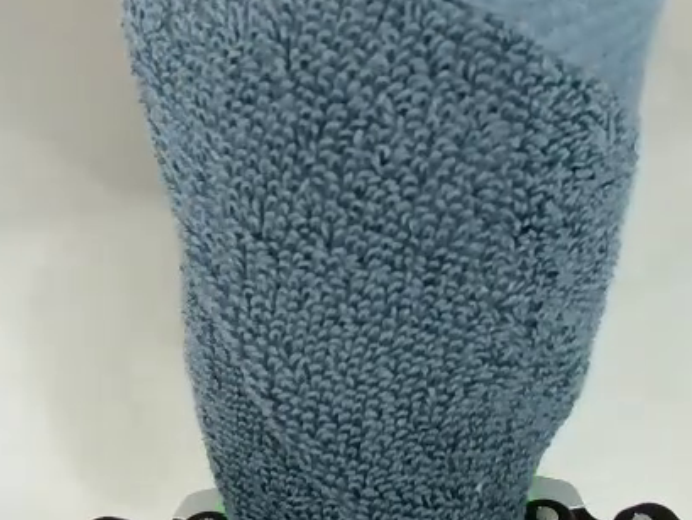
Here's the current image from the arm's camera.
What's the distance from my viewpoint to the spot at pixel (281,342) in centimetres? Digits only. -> 7.5
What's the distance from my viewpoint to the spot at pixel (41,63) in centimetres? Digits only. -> 16.4
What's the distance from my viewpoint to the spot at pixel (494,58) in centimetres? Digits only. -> 6.4
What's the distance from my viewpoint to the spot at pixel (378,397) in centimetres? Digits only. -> 7.5
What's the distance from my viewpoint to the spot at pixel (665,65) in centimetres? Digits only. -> 17.3
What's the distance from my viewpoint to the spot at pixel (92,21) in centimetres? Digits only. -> 16.1
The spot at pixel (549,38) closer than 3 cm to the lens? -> no
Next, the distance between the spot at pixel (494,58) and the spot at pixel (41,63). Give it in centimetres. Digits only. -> 15.2
